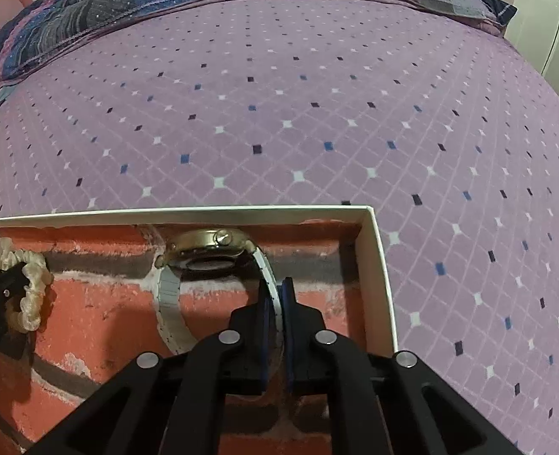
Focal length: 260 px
Does the gap between the lens and the spot at pixel [374, 42] exceed 20 centimeters?
(A) No
(B) Yes

B

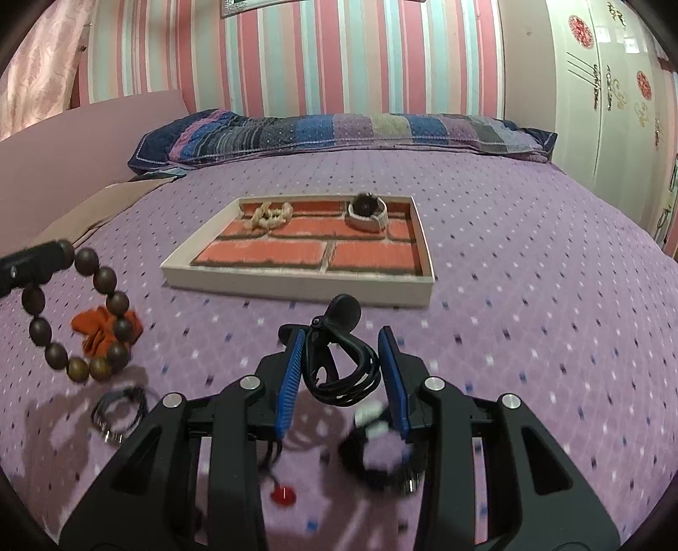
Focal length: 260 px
Does the gap between the lens and the spot at pixel [333, 100] exceed 80 centimeters?
(A) Yes
(B) No

A

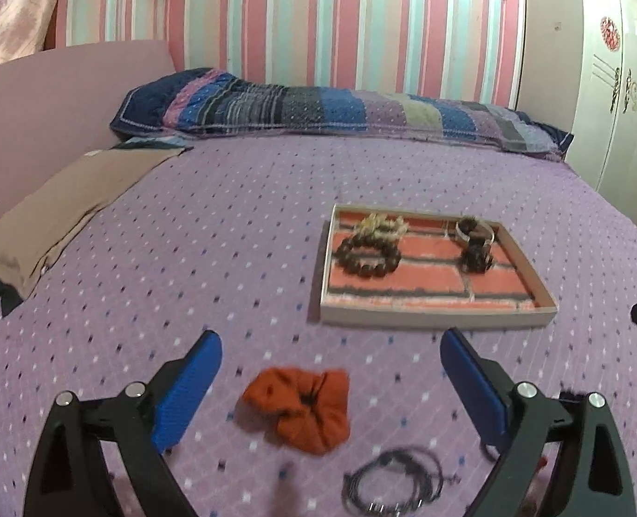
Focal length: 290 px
Does the gap between the lens and the spot at pixel [411, 189] exceed 100 centimeters?
(A) Yes
(B) No

B

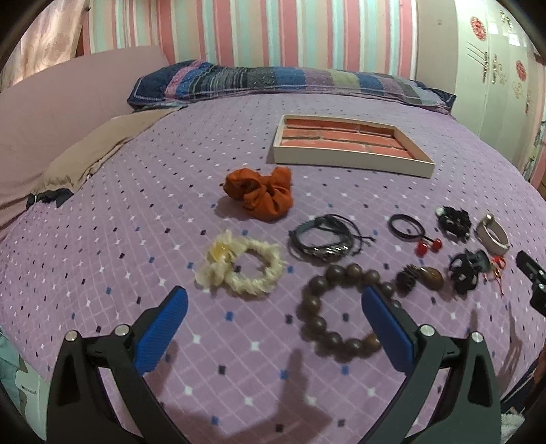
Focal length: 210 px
Does the gap between the lens and the spot at pixel [221, 179] exceed 18 centimeters?
(A) Yes
(B) No

A

